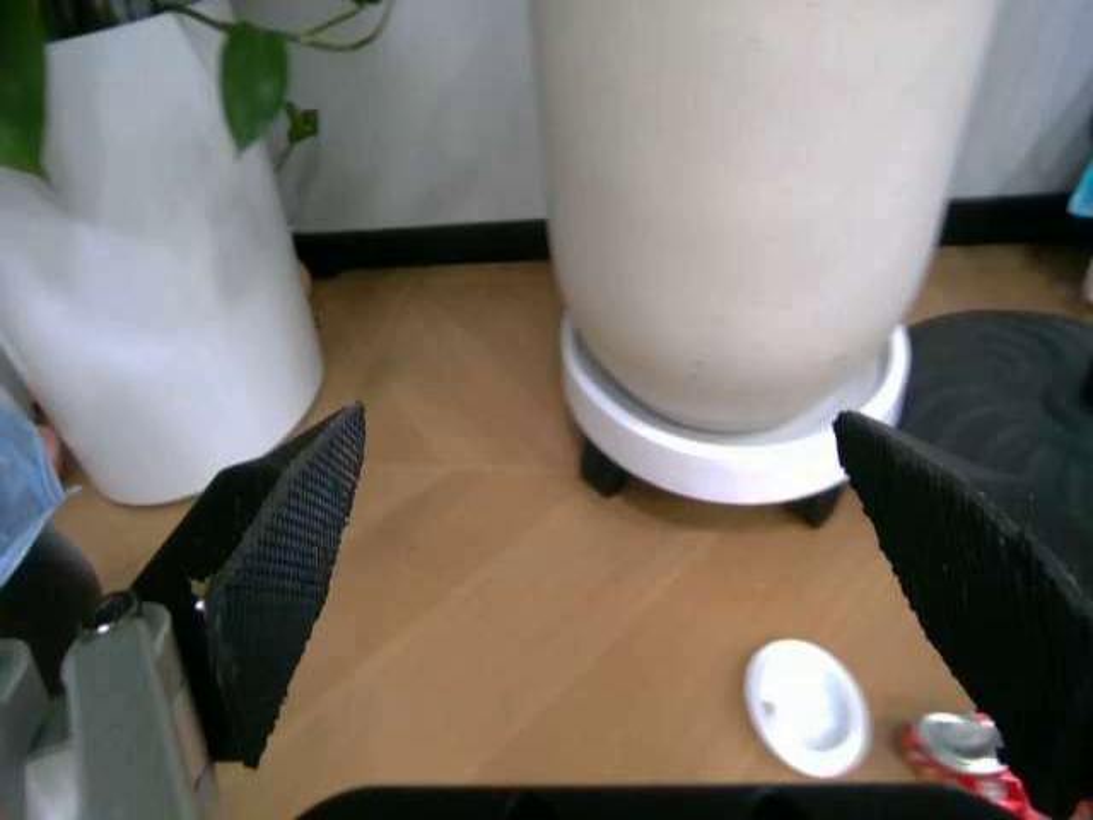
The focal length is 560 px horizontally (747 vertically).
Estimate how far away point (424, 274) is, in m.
1.08
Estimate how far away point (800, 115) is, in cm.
39.8
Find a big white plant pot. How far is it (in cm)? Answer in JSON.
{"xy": [743, 205], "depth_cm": 43.5}
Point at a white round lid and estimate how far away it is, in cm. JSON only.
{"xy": [806, 706], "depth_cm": 48.8}
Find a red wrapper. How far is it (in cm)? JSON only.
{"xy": [957, 750], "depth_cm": 44.0}
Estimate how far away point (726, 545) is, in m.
0.61
